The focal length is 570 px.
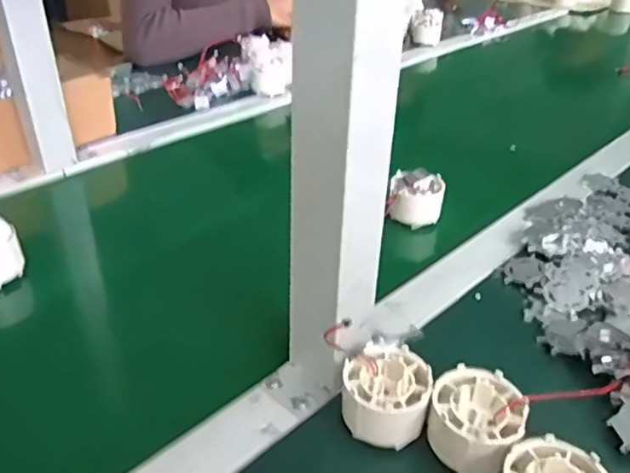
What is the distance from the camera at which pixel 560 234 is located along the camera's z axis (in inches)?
20.46

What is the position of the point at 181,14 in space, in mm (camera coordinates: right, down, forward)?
(-244, -404, 1032)

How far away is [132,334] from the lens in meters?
0.799

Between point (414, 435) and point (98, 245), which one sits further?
point (98, 245)

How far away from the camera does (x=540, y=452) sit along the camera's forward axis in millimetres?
302

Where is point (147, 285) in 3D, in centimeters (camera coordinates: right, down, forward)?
(-23.3, 6.8, 78.5)

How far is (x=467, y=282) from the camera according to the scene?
0.492m

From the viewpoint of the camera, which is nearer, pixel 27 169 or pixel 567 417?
pixel 567 417

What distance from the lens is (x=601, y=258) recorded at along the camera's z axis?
499mm

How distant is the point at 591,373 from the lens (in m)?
0.389

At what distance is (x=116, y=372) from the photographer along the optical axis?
2.664 ft

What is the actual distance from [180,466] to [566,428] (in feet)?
0.773

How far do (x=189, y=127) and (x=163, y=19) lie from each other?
0.355 m

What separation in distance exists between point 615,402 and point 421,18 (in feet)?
3.440

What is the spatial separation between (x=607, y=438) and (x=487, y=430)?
91 mm

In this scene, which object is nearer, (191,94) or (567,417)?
(567,417)

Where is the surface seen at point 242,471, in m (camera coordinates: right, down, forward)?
(-0.042, 0.135, 0.327)

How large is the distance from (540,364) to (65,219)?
1.827ft

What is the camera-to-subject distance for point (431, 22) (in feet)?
3.989

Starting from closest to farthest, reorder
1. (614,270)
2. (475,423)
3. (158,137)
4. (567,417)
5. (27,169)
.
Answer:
(475,423)
(567,417)
(614,270)
(27,169)
(158,137)

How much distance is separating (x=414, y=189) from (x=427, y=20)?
803mm

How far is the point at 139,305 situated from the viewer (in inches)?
31.06

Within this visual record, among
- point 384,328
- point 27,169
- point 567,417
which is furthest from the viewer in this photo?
point 27,169
